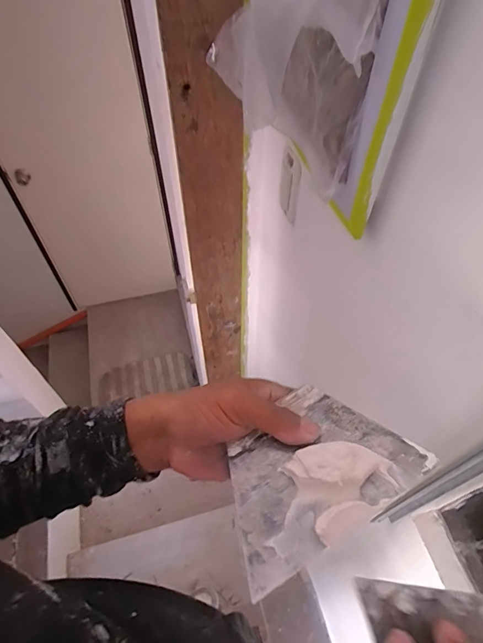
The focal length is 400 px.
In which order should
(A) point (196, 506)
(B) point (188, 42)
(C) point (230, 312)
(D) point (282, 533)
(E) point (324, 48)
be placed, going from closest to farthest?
1. (D) point (282, 533)
2. (E) point (324, 48)
3. (B) point (188, 42)
4. (C) point (230, 312)
5. (A) point (196, 506)

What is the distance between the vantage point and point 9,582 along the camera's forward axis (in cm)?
21.7

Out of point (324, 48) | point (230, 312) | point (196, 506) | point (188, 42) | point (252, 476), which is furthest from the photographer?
point (196, 506)

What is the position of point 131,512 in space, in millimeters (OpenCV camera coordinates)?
(-500, 869, 1823)

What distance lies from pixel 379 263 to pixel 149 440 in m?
0.311

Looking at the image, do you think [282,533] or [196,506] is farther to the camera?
[196,506]

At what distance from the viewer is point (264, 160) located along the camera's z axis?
0.796 metres

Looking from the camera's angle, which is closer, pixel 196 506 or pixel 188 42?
pixel 188 42

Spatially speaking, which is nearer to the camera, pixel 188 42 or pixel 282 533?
pixel 282 533

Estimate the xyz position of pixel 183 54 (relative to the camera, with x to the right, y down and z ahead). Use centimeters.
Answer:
(-9.1, -41.7, 62.6)

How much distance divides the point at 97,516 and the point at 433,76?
79.21 inches

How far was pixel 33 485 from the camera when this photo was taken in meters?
0.310

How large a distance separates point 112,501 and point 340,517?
1875mm

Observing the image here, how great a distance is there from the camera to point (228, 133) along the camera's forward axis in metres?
0.752

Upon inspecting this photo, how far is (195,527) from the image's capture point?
154.3cm

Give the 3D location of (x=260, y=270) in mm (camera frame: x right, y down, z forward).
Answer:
(51, -139, 1083)

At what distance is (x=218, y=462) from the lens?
0.302 meters

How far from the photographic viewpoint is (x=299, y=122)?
1.466ft

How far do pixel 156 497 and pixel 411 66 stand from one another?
1.934m

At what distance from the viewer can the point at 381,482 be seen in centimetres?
26.3

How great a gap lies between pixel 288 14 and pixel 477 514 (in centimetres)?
50.9

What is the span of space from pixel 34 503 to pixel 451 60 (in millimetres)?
485

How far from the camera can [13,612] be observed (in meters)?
0.201
